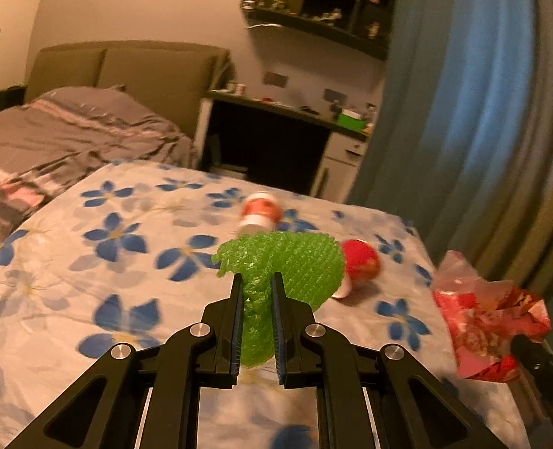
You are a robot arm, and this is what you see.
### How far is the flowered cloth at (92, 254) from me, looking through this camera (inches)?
The camera is separated from the flowered cloth at (92, 254) by 10.7 in.

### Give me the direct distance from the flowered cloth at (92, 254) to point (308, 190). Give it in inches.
Going straight from the flowered cloth at (92, 254) to point (308, 190) covers 54.4 in.

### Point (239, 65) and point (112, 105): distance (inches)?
From point (239, 65) to point (112, 105) it is 36.4 in.

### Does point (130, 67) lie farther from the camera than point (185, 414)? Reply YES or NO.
YES

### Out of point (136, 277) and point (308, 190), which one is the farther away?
Of the two, point (136, 277) and point (308, 190), the farther is point (308, 190).

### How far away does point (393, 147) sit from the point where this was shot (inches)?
Point (393, 147) sits 41.5 in from the camera.

